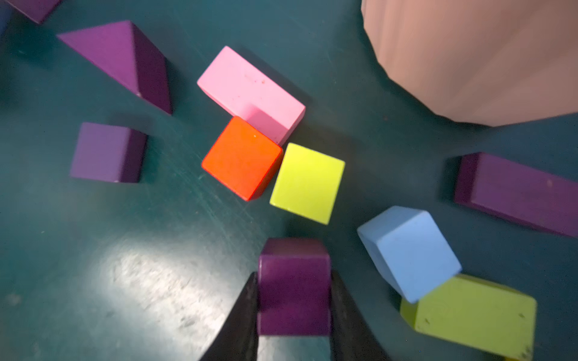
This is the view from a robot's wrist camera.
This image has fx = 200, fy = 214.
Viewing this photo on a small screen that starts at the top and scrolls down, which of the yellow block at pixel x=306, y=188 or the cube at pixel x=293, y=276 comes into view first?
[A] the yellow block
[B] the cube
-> [A]
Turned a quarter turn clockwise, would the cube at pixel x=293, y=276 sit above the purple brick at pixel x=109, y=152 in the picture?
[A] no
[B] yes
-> [A]
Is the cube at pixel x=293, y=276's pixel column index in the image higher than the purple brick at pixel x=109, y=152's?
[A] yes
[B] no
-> [A]
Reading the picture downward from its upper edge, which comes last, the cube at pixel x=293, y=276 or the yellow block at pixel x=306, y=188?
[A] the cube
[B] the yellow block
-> [A]
